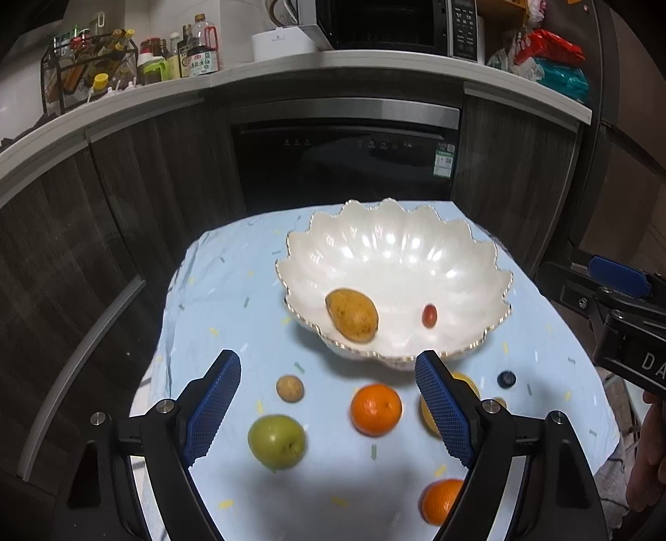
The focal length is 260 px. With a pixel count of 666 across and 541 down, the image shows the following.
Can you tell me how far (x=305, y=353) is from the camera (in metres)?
0.276

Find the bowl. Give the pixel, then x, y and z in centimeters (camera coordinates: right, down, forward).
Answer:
[459, 266], at (18.2, -0.7, 34.8)

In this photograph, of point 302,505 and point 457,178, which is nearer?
point 302,505

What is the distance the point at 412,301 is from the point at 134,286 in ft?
1.827

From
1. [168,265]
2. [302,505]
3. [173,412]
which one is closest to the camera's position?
[173,412]

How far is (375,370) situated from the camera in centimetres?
25.8

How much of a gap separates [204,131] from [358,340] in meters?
0.660

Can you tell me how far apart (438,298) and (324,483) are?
10.19 inches

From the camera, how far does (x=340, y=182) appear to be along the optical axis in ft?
2.154

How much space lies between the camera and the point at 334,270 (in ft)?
1.193

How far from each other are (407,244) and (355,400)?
10.41 inches

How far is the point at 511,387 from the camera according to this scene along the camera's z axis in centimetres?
22.1

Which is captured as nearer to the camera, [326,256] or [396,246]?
[326,256]

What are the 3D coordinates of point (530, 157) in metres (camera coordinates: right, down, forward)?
(0.467, -0.273, 0.450)

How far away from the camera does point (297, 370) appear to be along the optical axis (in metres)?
0.261

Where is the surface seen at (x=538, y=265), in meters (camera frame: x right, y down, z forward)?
(0.614, -0.024, 0.609)

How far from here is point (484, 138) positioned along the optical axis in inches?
18.55

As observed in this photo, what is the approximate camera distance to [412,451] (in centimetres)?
18.7
